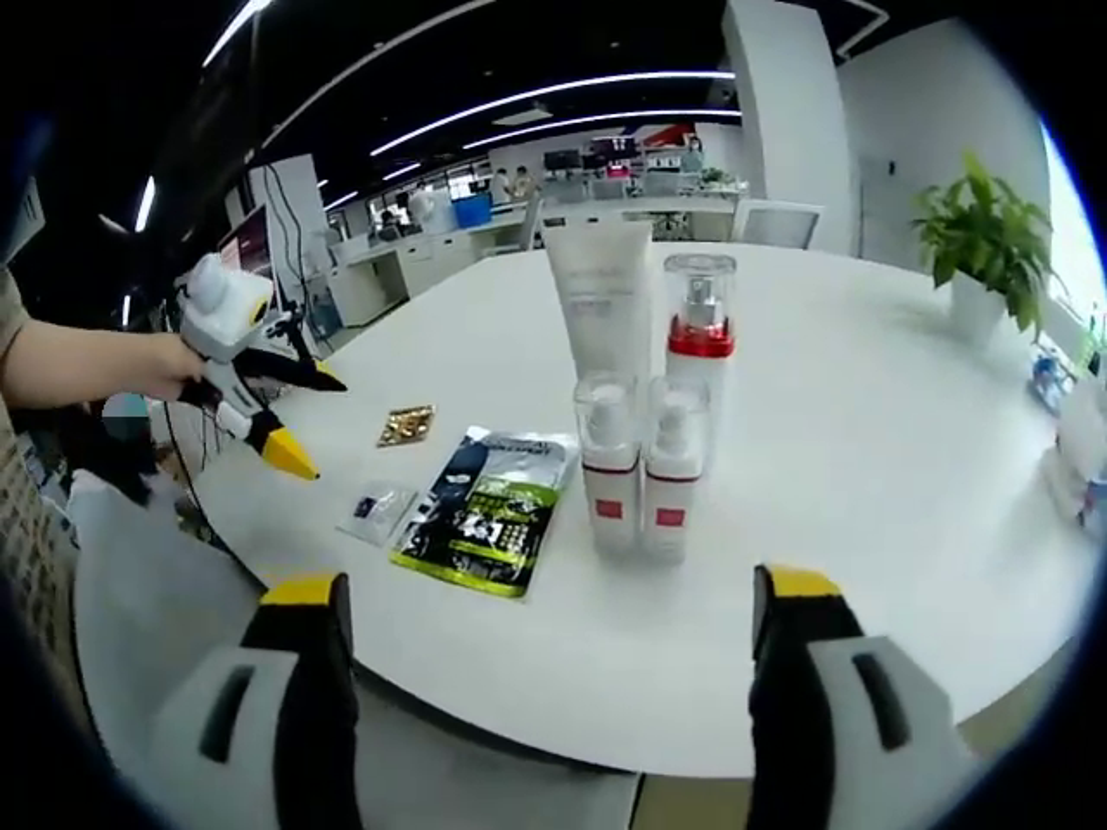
[request] need width of the red-collared pump bottle at pixel <606, 398>
[m]
[reply] The red-collared pump bottle at pixel <606, 398>: about 0.027m.
[request] Which of these is closer to the viewer: the gold foil packet or the red-collared pump bottle at pixel <606, 398>?
[reply] That would be the red-collared pump bottle.
